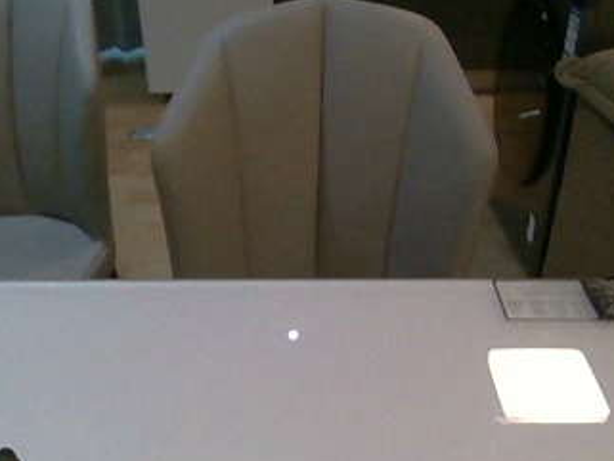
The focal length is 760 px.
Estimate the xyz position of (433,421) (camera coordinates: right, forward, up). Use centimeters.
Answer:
(10.5, 63.1, -16.1)

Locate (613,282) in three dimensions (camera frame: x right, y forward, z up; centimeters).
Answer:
(32.4, 82.0, -5.6)

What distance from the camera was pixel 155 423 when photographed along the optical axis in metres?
0.62

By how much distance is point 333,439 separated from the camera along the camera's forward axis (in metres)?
0.61

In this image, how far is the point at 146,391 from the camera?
657 mm

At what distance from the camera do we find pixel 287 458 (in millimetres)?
586

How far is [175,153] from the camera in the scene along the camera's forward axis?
38.94 inches

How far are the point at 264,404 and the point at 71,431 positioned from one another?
0.535 ft

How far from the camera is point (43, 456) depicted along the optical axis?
0.58m

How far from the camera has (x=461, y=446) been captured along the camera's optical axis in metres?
0.60

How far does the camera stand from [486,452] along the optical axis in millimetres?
599

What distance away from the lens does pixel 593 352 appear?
721 millimetres

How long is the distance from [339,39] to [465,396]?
0.56 m

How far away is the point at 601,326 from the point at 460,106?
1.206ft

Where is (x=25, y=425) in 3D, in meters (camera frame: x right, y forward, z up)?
(-0.236, 0.615, -0.163)
